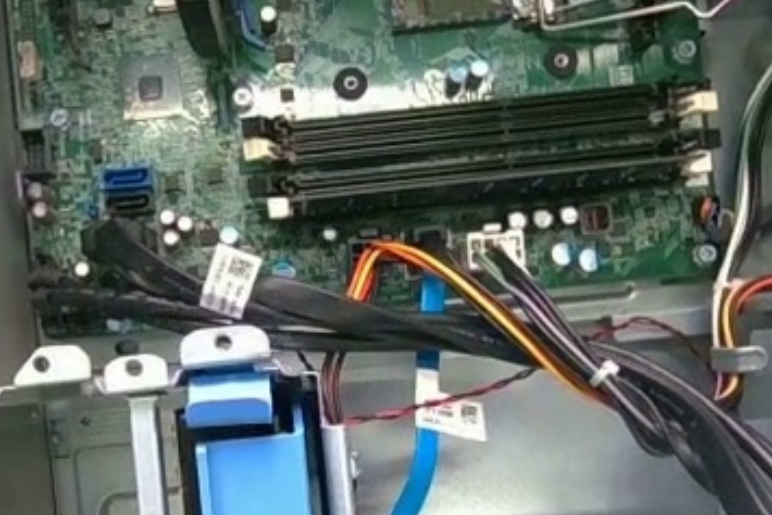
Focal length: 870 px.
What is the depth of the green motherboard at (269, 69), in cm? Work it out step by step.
True size ≈ 24.2 cm
Opposite edges: (16, 69), (701, 69)
Size in the image = 701 − 16 = 685 px
Distance = focal length × true size / size in the image = 870 × 24.2 / 685 = 30.7 cm
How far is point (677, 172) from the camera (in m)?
0.292
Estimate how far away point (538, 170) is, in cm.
28.4
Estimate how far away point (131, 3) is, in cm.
30.7
